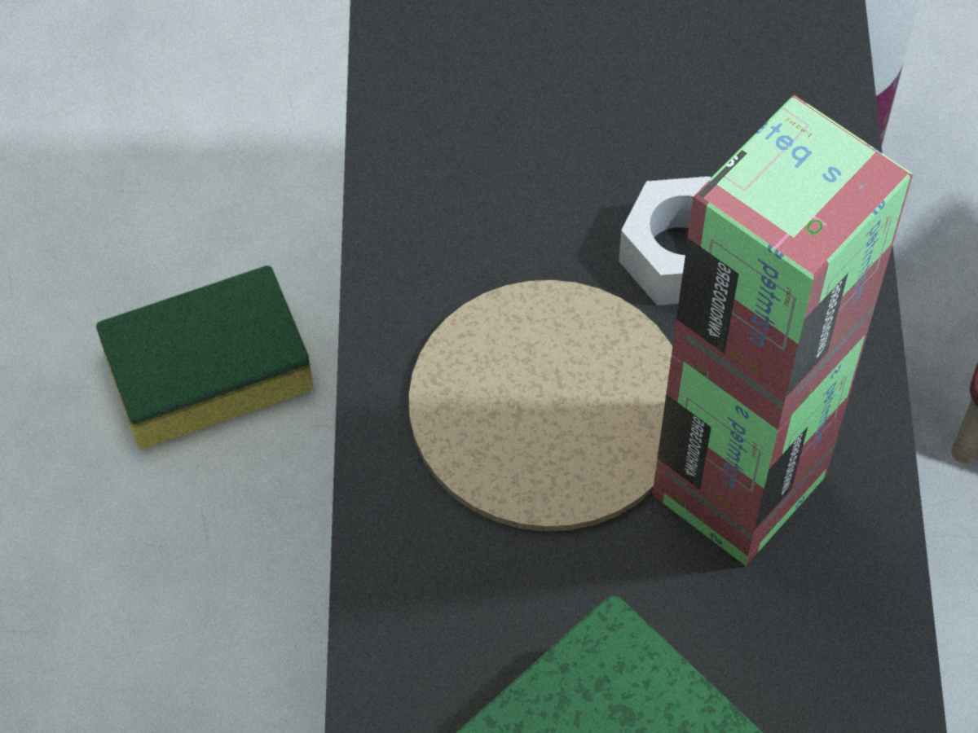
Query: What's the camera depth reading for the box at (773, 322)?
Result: 59.1 centimetres
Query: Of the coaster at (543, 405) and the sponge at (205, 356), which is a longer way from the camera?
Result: The sponge
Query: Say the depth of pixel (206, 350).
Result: 103.5 centimetres
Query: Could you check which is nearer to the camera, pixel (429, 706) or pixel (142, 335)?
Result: Pixel (429, 706)
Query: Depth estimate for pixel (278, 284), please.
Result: 105.3 centimetres
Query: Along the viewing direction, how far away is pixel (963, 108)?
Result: 114.1 centimetres
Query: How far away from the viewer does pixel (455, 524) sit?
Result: 72.4 centimetres
